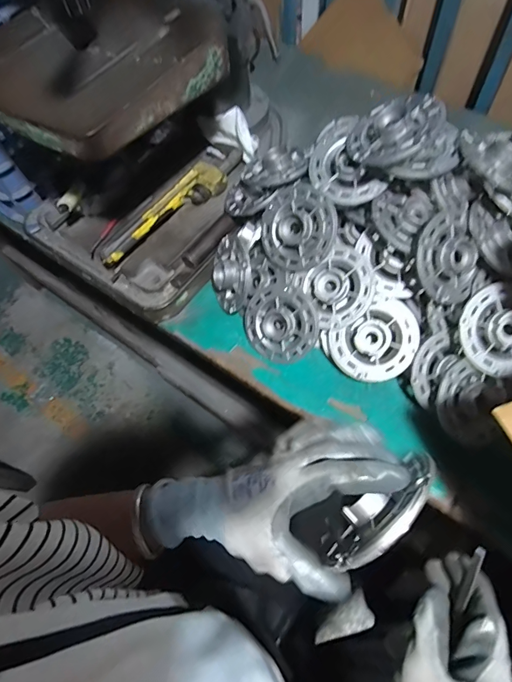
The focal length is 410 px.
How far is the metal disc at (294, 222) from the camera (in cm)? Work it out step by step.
Edge pixels: (299, 182), (299, 272)
Real span ≈ 12.0 cm
Span in pixels = 272 − 182 = 90 px
Depth = focal length × real span / span in pixels = 410 × 12.0 / 90 = 54.7 cm
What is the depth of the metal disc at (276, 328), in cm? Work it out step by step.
Edge pixels: (281, 284), (281, 363)
Real span ≈ 11.0 cm
Span in pixels = 363 − 284 = 79 px
Depth = focal length × real span / span in pixels = 410 × 11.0 / 79 = 57.1 cm
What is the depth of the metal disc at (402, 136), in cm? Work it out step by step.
Edge pixels: (350, 159), (441, 102)
Real span ≈ 12.7 cm
Span in pixels = √((441 − 350)² + (159 − 102)²) = 107 px
Depth = focal length × real span / span in pixels = 410 × 12.7 / 107 = 48.7 cm
